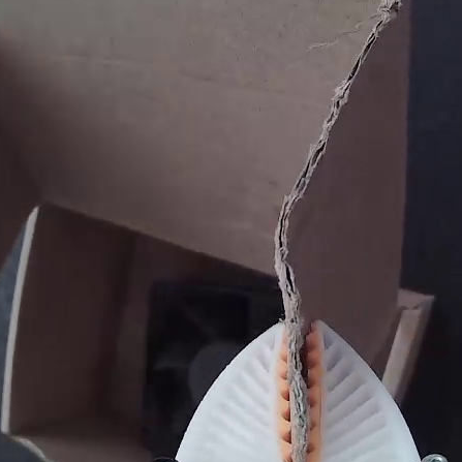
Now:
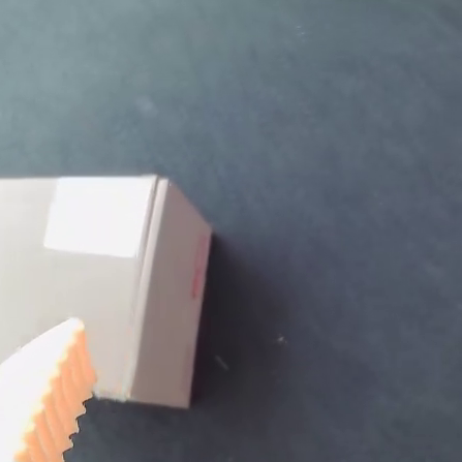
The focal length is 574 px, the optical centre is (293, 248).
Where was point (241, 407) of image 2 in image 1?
out of view
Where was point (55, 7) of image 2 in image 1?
out of view
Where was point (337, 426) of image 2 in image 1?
out of view
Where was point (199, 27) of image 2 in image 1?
out of view
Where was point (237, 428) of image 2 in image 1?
out of view
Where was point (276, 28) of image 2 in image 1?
out of view
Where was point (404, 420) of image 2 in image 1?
out of view
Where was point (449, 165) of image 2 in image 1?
out of view
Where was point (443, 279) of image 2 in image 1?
out of view
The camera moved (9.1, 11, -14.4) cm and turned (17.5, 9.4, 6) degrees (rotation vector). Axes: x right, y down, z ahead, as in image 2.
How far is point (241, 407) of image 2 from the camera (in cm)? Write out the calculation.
Match in image 1: out of view, so can't triangulate
Estimated depth ≈ 35.9 cm
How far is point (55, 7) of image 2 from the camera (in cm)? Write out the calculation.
Match in image 1: out of view, so can't triangulate
Estimated depth ≈ 52.8 cm
